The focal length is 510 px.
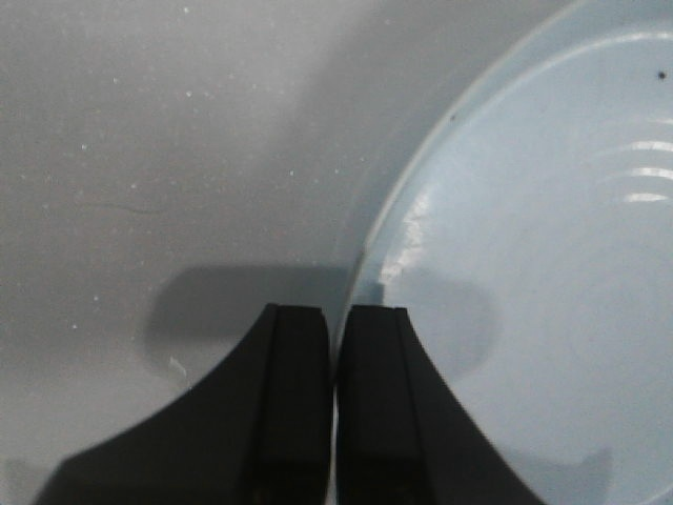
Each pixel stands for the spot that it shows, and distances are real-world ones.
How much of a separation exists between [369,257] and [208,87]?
5.5cm

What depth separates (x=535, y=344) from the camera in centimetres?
14.8

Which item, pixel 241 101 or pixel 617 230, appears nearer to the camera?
pixel 241 101

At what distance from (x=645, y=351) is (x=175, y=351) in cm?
13.7

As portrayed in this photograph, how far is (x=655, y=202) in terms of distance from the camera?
0.14 m

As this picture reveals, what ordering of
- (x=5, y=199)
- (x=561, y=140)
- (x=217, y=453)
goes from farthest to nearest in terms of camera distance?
(x=561, y=140) → (x=5, y=199) → (x=217, y=453)

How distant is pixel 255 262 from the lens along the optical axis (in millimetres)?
123

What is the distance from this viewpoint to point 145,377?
124 mm

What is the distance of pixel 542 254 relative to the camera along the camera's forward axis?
14.0 cm

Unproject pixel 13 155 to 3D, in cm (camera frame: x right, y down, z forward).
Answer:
(-6.5, -1.5, 10.4)

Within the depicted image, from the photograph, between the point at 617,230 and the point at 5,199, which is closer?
the point at 5,199

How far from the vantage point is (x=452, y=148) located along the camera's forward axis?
126 millimetres

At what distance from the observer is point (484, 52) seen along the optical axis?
0.402 feet

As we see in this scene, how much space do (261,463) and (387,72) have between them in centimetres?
8.7

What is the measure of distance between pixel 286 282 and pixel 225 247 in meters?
0.02

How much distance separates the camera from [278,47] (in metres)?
0.11

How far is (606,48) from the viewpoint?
0.13 m

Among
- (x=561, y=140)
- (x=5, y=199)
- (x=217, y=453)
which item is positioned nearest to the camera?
(x=217, y=453)

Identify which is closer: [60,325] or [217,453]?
[217,453]

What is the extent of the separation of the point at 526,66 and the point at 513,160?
0.02m

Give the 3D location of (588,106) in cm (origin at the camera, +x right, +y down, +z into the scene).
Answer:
(6.3, -3.1, 13.1)

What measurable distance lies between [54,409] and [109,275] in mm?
35

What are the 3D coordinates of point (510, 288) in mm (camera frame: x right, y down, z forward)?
(47, 16, 140)
